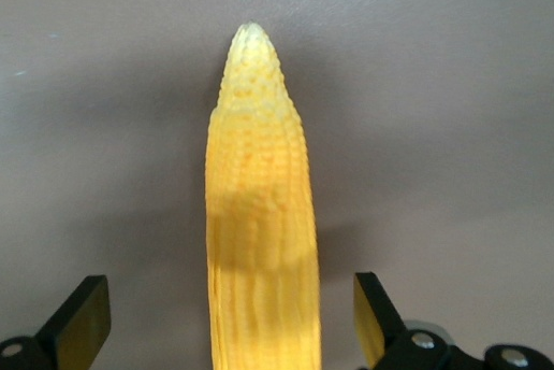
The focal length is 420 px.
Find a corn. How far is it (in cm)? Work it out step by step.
Position in the image: (263, 280)
Edge pixels: (207, 207), (312, 203)
Span in the image = √((312 - 207)² + (207 - 203)²) = 105 px
True span ≈ 4.0 cm
Distance from the camera = focal length · true span / span in the image = 420 · 4.0 / 105 = 16.0 cm
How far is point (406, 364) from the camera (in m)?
0.094
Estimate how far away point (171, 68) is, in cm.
17.9
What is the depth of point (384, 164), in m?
0.188
